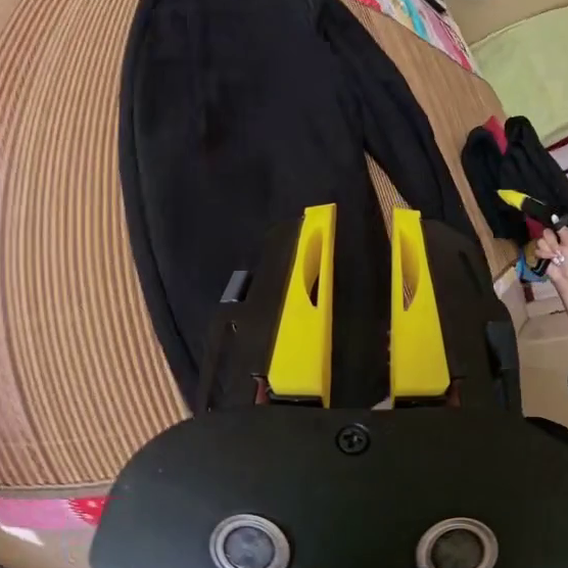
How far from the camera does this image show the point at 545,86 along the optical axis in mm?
954

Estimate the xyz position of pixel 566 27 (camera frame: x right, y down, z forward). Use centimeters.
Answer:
(165.7, -152.3, 66.6)

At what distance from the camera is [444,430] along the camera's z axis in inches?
1.93

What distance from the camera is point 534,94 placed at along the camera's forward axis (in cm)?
102.5

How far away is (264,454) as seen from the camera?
55 millimetres

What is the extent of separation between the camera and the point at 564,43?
2.400 ft

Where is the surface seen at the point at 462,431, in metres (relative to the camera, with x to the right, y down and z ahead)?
(0.032, 0.032, 0.048)

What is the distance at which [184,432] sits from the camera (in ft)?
0.199

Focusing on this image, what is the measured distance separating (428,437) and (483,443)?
0.038 ft

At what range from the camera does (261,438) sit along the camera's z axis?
0.187 ft

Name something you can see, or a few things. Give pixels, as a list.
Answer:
- ribbed bamboo mat (5,144)
- black pants (250,103)

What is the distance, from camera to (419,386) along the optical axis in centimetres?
6.4

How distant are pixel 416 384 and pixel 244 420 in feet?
0.131

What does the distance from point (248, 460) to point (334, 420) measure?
0.019m
